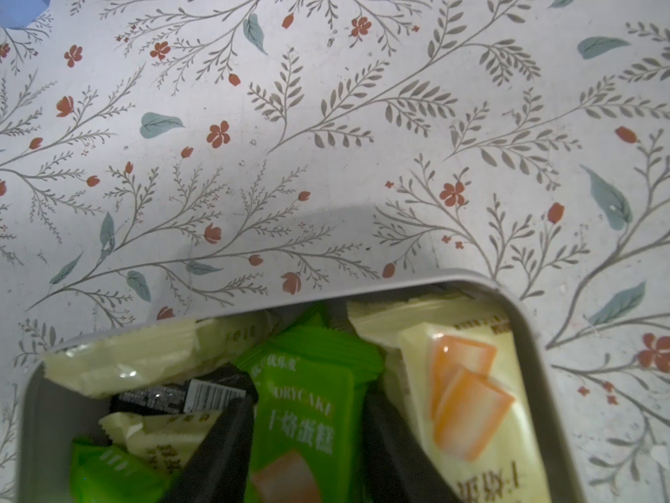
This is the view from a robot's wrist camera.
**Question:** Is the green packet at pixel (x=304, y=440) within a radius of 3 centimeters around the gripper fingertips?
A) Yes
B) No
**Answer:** A)

